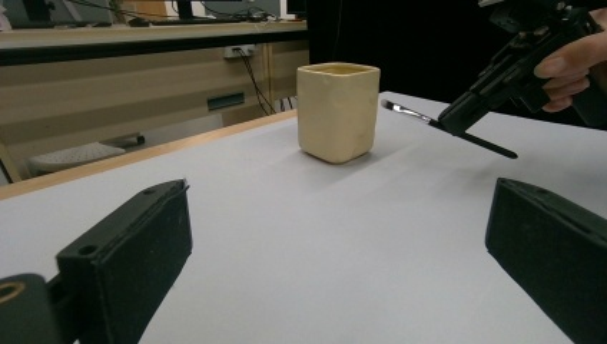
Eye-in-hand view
I need to know which is nearer the camera, the spot at pixel (407, 208) or the spot at pixel (454, 171).
a) the spot at pixel (454, 171)
b) the spot at pixel (407, 208)
-> b
I need to know which is nearer the camera, the spot at pixel (559, 290) or the spot at pixel (271, 284).
a) the spot at pixel (559, 290)
b) the spot at pixel (271, 284)
-> a
I need to know which is nearer the camera, the spot at pixel (331, 126) or the spot at pixel (102, 128).
a) the spot at pixel (331, 126)
b) the spot at pixel (102, 128)
-> a
What is the depth value of the spot at pixel (181, 72)?
a) 1.41 metres
b) 0.81 metres
-> a
How far is it from the spot at pixel (331, 126) over to the spot at pixel (454, 171)?
a) 0.08 metres
b) 0.22 metres
c) 0.11 metres
d) 0.16 metres
-> d
Measure how far the spot at pixel (271, 284) and the spot at pixel (407, 208) are from each other.
a) 0.16 metres
b) 0.39 metres
c) 0.25 metres
d) 0.10 metres
-> a
